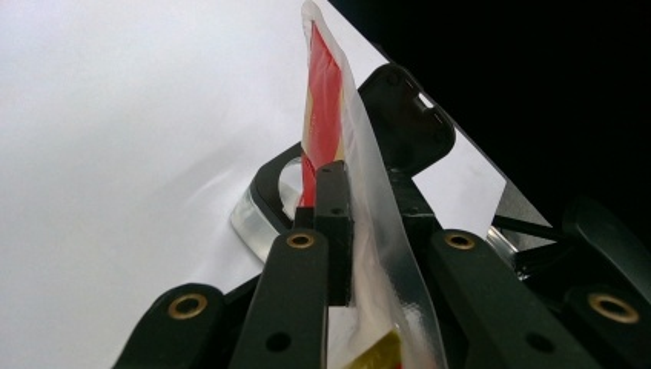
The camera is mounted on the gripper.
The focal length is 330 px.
The camera sees the surface at (627, 257) at a depth of 38.9 centimetres.
Depth-wise, of the surface at (185, 189) and the surface at (502, 271), the nearer is the surface at (502, 271).
In this image, the depth of the surface at (65, 42) is roughly 28.0 centimetres.
Between the surface at (255, 69) and the surface at (62, 228), the nearer to the camera turns out to be the surface at (62, 228).
From the lens, the surface at (174, 249) is about 25.6 centimetres away.
The direct distance between the surface at (65, 42) and the surface at (62, 228) works out to 16.4 centimetres.
